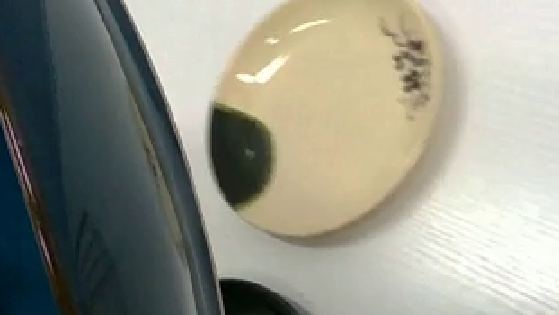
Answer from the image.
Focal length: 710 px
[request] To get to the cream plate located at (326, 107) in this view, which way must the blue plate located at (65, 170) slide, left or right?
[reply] right
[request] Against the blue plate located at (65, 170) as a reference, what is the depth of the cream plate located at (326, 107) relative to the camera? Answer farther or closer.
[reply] farther
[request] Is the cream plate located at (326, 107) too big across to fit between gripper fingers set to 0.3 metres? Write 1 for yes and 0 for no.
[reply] 0
